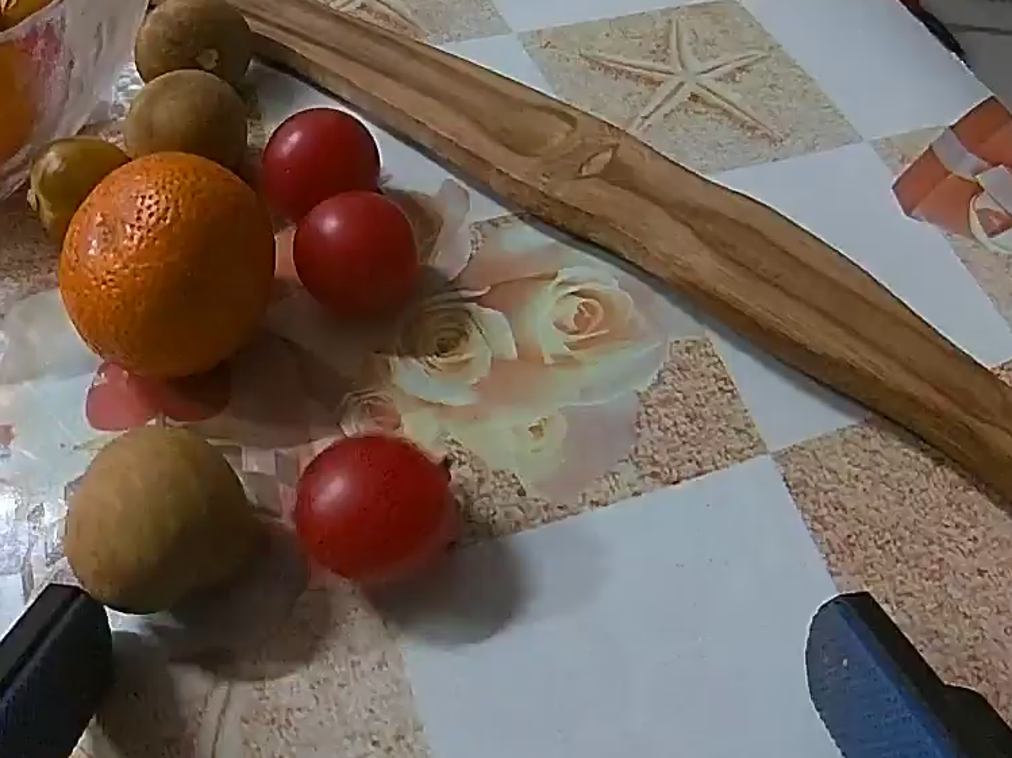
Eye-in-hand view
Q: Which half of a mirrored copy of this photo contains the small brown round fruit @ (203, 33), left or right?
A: Right
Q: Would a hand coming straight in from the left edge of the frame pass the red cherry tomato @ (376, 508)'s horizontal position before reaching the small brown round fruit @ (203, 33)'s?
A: No
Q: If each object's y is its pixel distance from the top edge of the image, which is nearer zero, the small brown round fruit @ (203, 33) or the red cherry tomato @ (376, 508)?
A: The small brown round fruit
